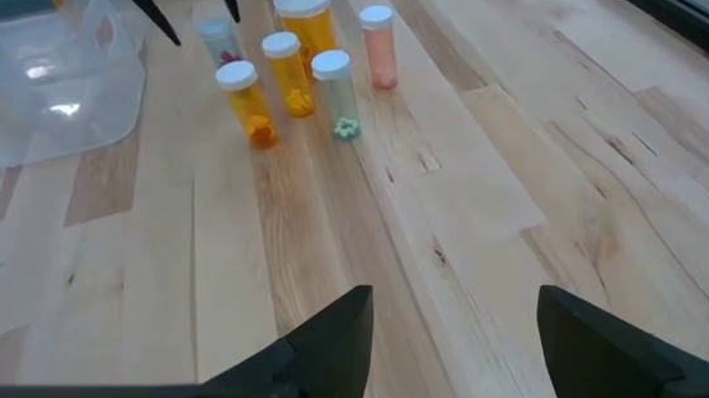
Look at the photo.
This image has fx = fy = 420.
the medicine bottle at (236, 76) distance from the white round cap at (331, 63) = 2.5 inches
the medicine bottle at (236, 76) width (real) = 0.9 inches
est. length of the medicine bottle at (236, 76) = 2.5 inches
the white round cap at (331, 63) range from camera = 11.1 inches
